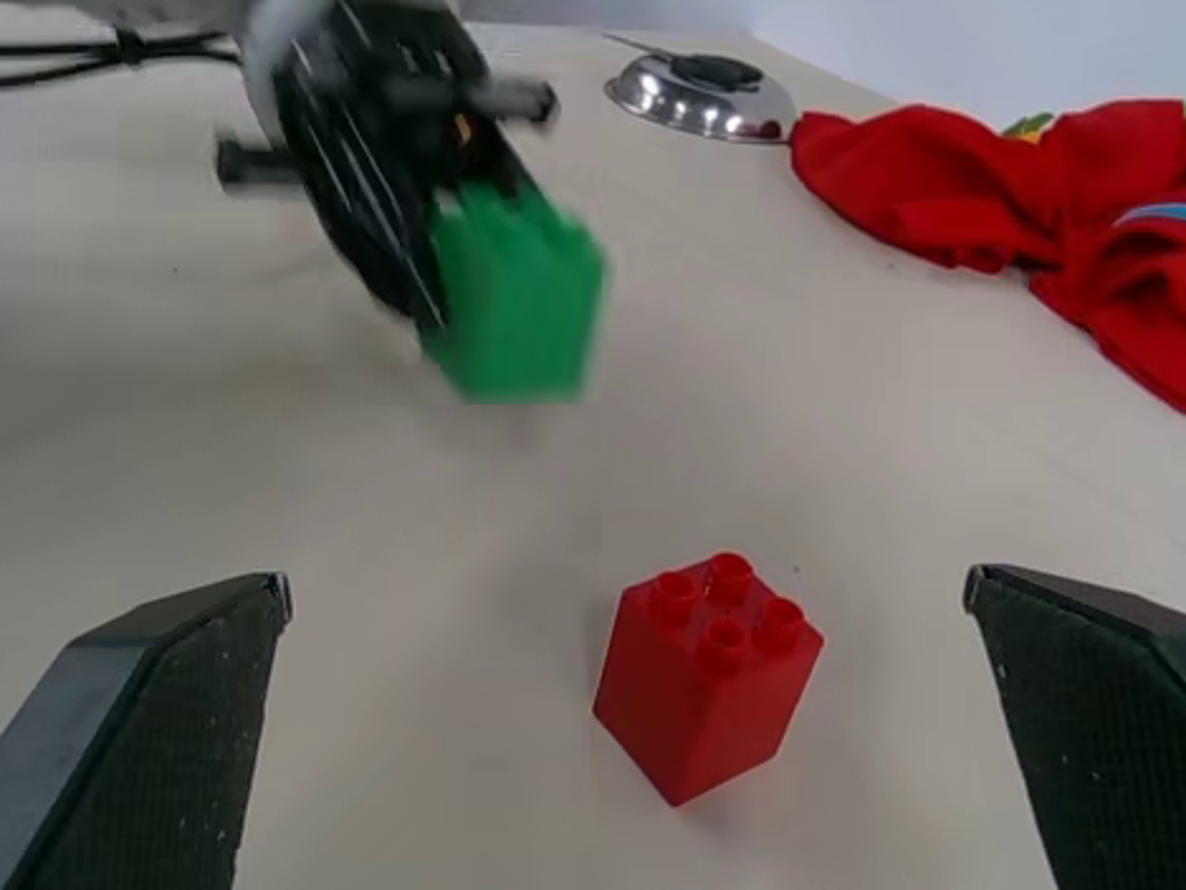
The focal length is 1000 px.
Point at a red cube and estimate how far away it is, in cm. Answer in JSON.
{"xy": [704, 668], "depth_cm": 19.5}
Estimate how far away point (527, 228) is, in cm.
23.5
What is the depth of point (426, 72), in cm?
26.9
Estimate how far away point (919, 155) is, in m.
0.541
